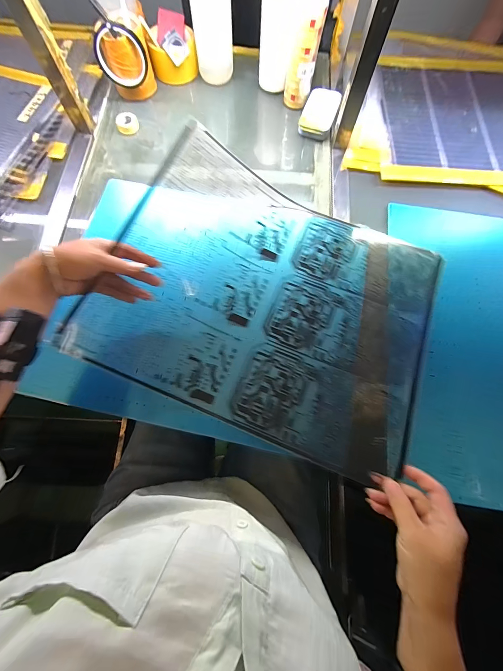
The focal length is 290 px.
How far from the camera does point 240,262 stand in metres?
0.481

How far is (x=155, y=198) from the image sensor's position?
1.388 feet

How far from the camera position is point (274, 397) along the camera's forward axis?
1.389ft

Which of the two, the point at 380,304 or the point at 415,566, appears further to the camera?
the point at 380,304

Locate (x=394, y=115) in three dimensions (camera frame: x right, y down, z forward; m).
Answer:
(0.296, -0.455, 0.602)

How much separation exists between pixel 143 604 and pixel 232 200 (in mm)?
502

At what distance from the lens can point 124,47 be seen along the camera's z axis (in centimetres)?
52.4

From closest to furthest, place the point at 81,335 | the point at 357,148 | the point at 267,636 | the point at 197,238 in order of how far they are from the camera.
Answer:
the point at 267,636 < the point at 81,335 < the point at 197,238 < the point at 357,148

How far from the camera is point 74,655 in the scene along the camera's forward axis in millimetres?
148

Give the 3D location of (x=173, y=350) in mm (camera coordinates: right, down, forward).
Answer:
(-115, 22, 429)

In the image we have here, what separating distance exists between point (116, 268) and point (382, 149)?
53.7cm

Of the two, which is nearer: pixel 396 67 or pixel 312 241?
pixel 312 241

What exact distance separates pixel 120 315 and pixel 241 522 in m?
0.306

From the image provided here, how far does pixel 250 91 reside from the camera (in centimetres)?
63.8

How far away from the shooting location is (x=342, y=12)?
583 mm

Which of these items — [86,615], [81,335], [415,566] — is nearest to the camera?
[86,615]

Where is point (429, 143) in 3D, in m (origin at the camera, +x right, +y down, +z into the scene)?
(0.351, -0.379, 0.573)

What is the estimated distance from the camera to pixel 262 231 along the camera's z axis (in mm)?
500

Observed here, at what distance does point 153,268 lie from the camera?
0.418 meters

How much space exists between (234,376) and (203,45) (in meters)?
0.649

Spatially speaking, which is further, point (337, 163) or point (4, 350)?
point (337, 163)

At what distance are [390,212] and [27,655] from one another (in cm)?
65.1

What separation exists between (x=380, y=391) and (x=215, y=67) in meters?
0.709
